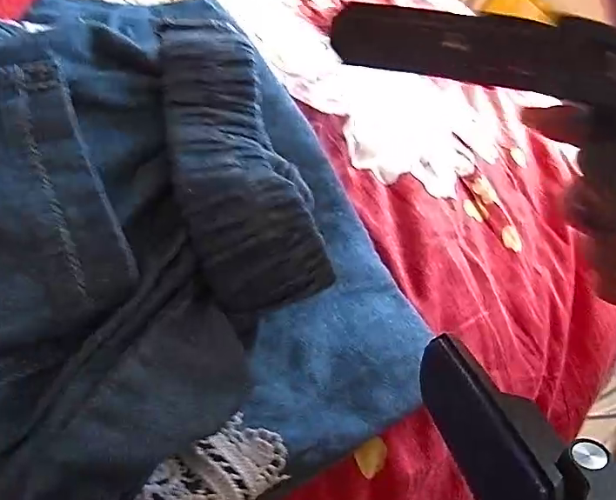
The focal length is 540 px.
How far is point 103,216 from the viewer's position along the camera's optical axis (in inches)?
5.11

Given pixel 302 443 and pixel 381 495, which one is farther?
pixel 381 495

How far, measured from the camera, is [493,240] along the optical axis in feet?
1.023

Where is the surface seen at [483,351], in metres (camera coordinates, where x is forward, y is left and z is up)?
(0.257, -0.089, -0.051)

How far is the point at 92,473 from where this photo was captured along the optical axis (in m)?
0.102

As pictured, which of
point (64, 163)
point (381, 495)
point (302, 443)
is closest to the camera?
point (64, 163)

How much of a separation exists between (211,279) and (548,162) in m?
0.342

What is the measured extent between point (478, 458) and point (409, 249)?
17.9cm

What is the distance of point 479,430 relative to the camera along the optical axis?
0.092 m

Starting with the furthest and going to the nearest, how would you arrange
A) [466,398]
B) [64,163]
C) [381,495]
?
[381,495] > [64,163] > [466,398]

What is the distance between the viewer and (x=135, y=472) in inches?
4.22

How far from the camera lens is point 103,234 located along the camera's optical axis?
0.127 metres

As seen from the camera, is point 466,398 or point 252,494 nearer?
point 466,398

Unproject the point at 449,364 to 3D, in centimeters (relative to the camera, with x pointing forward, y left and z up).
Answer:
(10.6, -2.9, -2.3)

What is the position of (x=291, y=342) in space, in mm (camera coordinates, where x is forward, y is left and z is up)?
(193, 5, -33)

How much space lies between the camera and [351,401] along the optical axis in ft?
0.623

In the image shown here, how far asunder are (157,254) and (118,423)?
0.147 ft

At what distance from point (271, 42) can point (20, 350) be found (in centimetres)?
26.0

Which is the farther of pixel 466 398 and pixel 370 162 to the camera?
pixel 370 162

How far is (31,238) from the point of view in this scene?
0.121 meters

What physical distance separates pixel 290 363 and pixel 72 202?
3.77 inches

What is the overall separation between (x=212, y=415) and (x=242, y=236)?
46 mm

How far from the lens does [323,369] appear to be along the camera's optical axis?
19.4 cm
